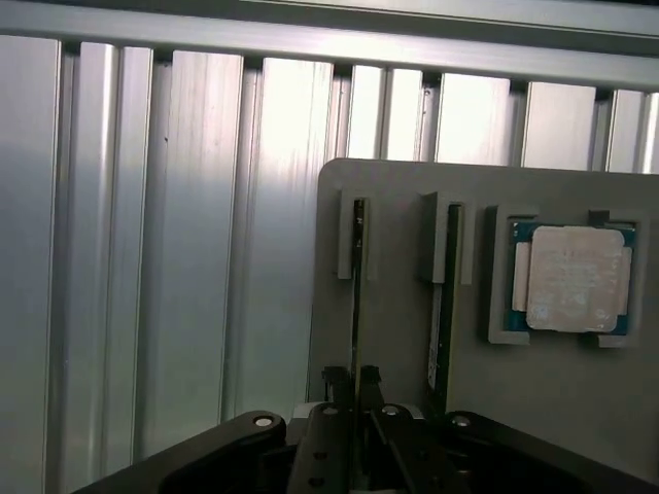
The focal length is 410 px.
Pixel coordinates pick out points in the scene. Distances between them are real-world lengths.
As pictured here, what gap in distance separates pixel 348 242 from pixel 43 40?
0.528 feet

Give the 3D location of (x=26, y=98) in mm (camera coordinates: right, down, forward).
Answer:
(-133, -68, 177)

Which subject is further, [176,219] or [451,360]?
[176,219]

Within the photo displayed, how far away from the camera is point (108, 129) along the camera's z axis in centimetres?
17.9

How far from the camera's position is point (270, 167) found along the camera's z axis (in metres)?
0.18

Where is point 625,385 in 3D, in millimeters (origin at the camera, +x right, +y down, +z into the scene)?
(134, 60, 181)

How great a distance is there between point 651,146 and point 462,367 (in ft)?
0.44

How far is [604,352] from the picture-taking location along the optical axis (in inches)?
7.08

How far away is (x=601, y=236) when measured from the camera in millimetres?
163

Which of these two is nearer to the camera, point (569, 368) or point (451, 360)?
point (451, 360)

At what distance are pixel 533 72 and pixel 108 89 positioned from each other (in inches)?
7.50

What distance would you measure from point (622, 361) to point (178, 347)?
0.20 meters

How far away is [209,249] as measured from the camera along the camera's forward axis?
7.14 inches

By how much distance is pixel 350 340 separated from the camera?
0.18 metres

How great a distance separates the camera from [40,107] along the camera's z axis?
0.582 feet

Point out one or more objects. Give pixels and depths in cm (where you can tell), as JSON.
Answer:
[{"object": "grey holder plate", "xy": [403, 206], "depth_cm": 17.5}, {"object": "processor", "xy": [576, 279], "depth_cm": 16.4}, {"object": "ram", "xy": [357, 298]}]

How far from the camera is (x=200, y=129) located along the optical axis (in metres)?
0.18
